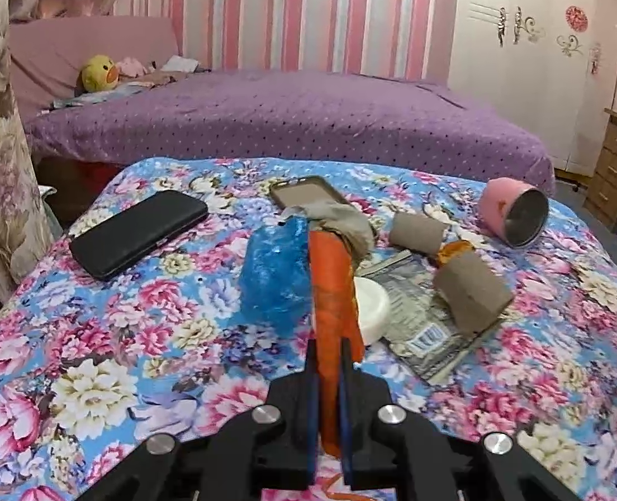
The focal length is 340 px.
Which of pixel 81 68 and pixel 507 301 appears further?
pixel 81 68

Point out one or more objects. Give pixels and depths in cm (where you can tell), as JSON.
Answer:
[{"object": "orange snack wrapper", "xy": [332, 292]}, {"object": "blue plastic bag", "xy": [275, 275], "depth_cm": 22.9}, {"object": "silver wrapper", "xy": [427, 339], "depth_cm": 23.9}, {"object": "pink steel cup", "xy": [515, 210]}, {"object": "black phone", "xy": [137, 231], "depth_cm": 32.6}, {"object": "grey cloth", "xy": [343, 220]}]

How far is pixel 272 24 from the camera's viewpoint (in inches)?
95.62

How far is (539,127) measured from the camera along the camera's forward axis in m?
2.089

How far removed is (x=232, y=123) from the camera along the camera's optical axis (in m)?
0.977

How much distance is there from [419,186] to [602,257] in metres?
0.283

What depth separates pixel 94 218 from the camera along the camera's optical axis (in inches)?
14.17

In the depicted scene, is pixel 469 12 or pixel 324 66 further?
pixel 324 66

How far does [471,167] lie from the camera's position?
3.230 feet

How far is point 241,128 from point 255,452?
1022 mm

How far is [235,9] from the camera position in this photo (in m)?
2.361

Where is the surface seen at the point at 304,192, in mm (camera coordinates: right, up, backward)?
(-5, 72, -426)

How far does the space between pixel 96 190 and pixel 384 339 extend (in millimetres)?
1251

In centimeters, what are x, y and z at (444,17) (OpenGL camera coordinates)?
(99.5, 177.1, -200.7)

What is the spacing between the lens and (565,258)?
0.334 meters

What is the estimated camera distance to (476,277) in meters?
0.236

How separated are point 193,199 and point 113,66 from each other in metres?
1.783

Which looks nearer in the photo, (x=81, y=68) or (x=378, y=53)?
(x=81, y=68)
